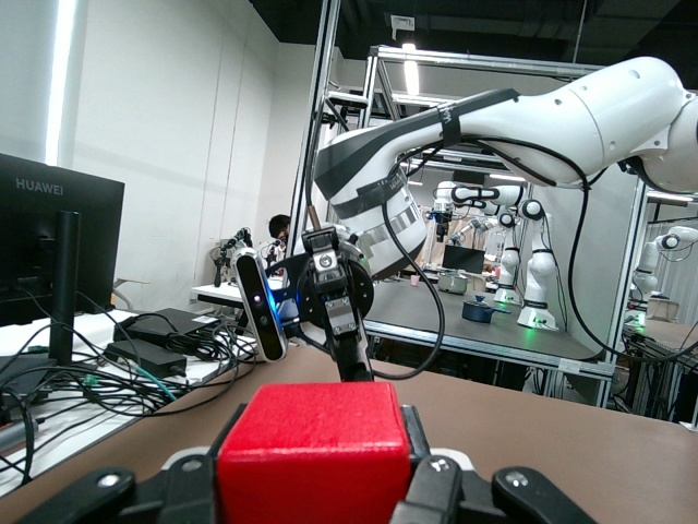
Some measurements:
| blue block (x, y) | No blue block in this image |
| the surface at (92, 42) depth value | 273.5 centimeters |
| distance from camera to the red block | 10.8 centimeters |
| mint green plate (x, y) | Not in view |
